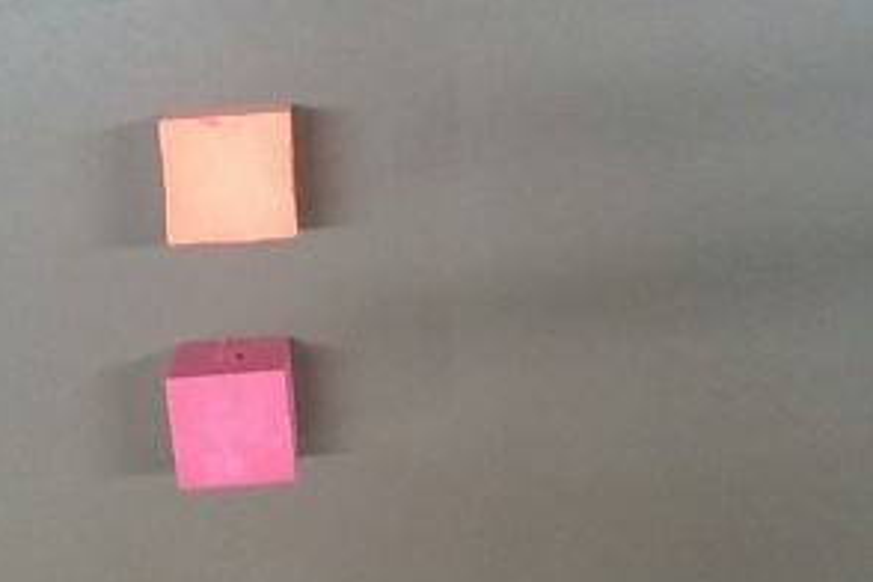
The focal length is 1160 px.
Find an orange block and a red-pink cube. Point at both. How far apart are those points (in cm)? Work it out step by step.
Orange block: pixel (221, 161), depth ≈ 54.4 cm
Red-pink cube: pixel (230, 387), depth ≈ 57.0 cm
Offset across the image ≈ 10.8 cm
Depth offset = 57.0 − 54.4 = 2.6 cm
Distance = √(offset across the image² + depth offset²) = √(10.8² + 2.6²) = 11.1 cm
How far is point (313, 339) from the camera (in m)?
0.626
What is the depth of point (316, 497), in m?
0.647
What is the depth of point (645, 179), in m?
0.607
